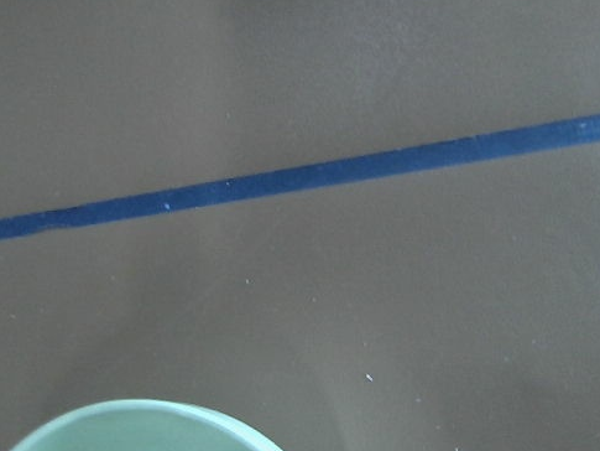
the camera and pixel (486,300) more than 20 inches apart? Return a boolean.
false
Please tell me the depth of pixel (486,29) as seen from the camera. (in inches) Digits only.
8.9
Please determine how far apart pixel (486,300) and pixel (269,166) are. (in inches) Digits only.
3.9
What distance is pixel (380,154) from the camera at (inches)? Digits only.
8.9
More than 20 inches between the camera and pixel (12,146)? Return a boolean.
false
